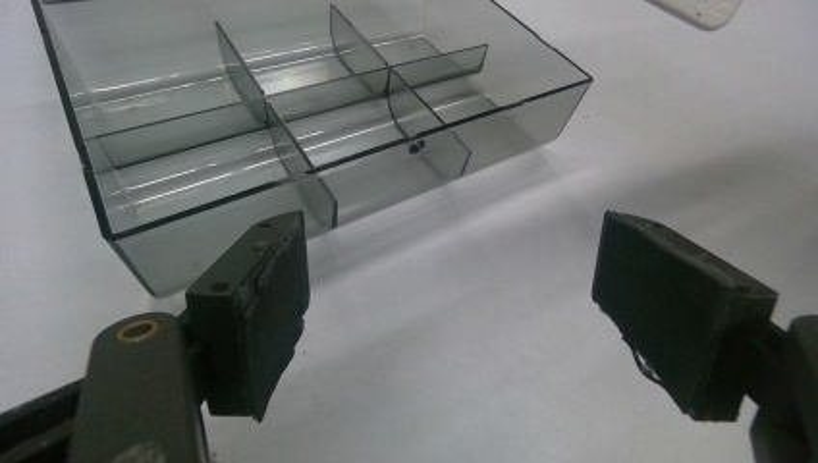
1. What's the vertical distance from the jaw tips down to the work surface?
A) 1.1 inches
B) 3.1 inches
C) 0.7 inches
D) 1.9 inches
D) 1.9 inches
